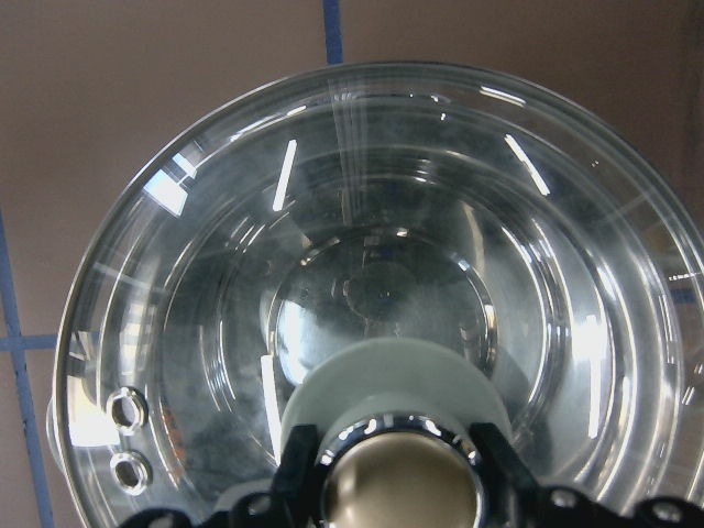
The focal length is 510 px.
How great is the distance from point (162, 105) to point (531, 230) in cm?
23.7

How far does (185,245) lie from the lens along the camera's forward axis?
214 mm

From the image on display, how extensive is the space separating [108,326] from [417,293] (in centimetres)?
14.9

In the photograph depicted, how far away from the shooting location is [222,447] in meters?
0.231

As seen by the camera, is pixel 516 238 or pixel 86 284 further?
pixel 516 238

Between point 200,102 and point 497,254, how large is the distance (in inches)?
8.07

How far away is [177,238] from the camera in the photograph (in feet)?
0.688

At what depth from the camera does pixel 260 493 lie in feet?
0.376

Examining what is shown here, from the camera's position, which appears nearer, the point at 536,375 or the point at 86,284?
the point at 86,284

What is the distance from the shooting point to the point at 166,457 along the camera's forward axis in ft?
0.690

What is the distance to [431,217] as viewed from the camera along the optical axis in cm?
25.2

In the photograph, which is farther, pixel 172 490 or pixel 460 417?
pixel 172 490

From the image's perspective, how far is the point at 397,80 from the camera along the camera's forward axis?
19.6cm

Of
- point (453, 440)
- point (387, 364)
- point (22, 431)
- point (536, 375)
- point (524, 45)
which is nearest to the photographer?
point (453, 440)

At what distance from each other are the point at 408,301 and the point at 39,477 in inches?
11.80

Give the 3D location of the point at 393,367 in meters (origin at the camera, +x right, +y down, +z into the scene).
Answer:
(0.011, 0.033, 0.157)

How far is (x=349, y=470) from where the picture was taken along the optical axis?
0.127m

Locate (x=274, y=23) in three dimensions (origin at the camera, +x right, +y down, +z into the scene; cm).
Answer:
(-5.2, -14.5, 31.1)

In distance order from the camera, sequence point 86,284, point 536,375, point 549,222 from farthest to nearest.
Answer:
point 536,375
point 549,222
point 86,284

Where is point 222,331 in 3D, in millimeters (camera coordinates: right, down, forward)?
(-66, 35, 248)

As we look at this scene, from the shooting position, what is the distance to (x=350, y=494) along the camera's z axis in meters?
0.126

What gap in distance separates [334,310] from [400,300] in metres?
0.036

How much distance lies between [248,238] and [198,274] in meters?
0.028
